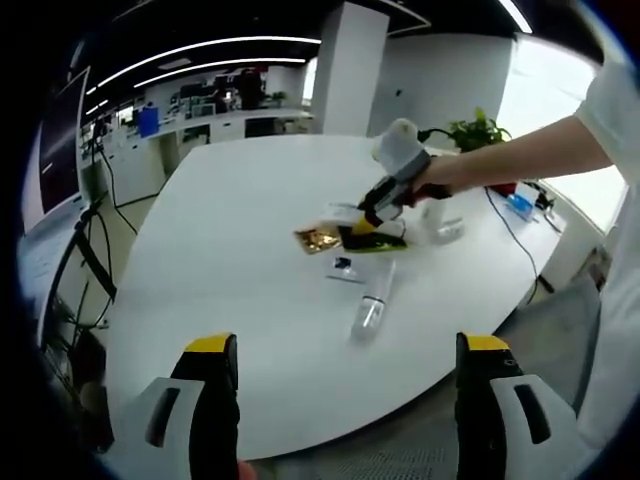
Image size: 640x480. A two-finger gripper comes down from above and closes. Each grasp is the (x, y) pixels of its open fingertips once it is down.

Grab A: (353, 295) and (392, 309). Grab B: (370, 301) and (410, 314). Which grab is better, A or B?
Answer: A

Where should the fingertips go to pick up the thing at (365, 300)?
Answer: [[357, 289], [393, 302]]

